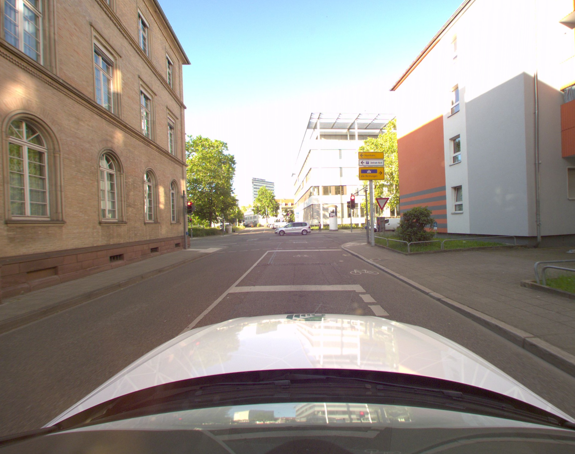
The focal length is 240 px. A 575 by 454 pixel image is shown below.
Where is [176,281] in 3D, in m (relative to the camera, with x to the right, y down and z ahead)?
(-3.40, 1.65, 7.69)

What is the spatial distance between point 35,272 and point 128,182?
17.1 feet

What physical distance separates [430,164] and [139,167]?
55.1 feet

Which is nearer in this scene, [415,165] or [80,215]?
[80,215]

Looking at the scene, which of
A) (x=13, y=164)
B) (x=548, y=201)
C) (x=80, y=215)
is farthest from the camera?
(x=548, y=201)

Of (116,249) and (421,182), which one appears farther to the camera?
(421,182)

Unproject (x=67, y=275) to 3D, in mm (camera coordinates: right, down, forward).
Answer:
(-6474, 1425, 7592)

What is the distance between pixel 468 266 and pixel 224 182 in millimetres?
32559

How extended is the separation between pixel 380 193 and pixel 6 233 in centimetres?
3480

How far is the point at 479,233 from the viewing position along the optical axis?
11.5 m

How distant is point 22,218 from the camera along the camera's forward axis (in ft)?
21.9

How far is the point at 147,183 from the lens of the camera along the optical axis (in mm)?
12991

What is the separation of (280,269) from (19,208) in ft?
23.6

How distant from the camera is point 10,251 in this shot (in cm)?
617

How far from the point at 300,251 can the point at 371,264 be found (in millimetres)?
5060

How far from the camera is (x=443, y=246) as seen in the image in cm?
975

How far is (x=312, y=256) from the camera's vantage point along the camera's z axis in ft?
37.2

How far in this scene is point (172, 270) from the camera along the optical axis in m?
9.71

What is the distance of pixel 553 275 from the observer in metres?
4.53

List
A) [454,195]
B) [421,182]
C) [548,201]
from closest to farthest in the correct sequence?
[548,201]
[454,195]
[421,182]

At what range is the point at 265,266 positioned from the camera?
878 cm

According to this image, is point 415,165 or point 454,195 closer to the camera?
point 454,195

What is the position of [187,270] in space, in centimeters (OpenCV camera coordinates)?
(-382, 164, 961)
